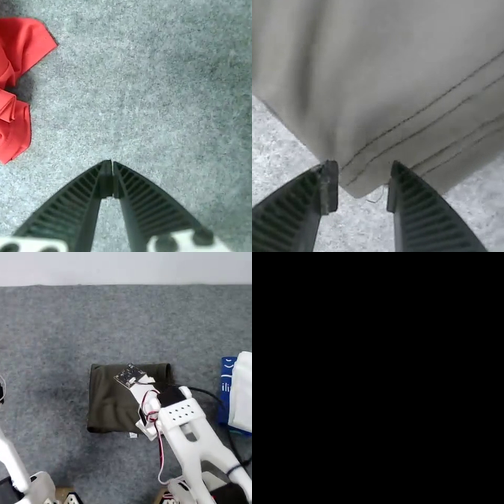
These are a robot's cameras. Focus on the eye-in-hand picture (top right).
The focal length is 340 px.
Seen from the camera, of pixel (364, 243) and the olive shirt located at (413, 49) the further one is pixel (364, 243).
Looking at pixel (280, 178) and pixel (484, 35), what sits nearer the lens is pixel (484, 35).
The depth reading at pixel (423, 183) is 11.9cm.
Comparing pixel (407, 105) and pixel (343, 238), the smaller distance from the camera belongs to pixel (407, 105).
